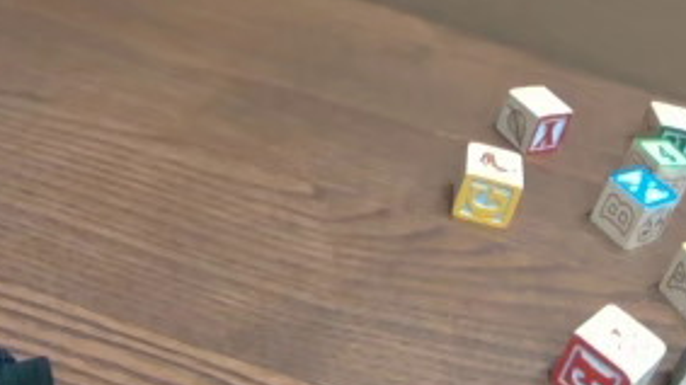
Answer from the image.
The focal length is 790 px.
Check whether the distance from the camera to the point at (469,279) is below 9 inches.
no

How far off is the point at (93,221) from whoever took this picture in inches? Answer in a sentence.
It's 14.0 inches away.

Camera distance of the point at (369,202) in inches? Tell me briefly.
16.1 inches.

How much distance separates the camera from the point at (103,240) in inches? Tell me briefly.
Roughly 13.7 inches from the viewpoint.

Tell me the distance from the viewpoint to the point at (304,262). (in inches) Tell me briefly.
Close to 14.3 inches.

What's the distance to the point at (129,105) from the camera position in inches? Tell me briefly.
Somewhere near 17.0 inches.

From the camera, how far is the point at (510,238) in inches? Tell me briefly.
16.1 inches or so.

